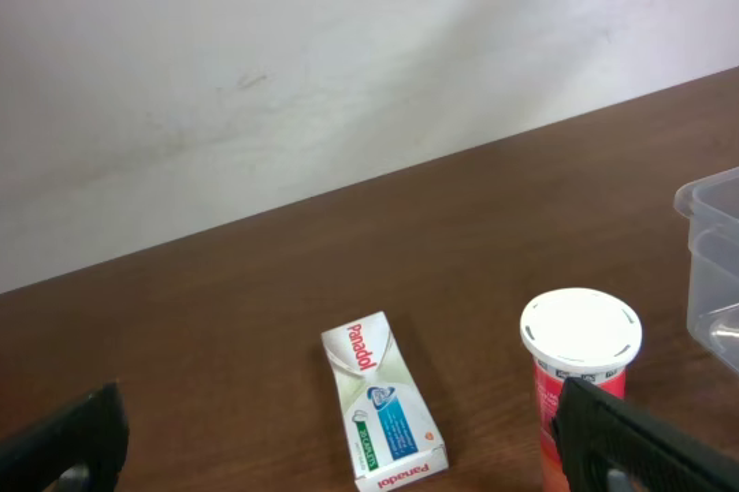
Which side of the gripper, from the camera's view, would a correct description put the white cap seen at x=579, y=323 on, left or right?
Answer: right
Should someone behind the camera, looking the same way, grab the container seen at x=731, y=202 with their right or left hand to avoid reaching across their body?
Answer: right
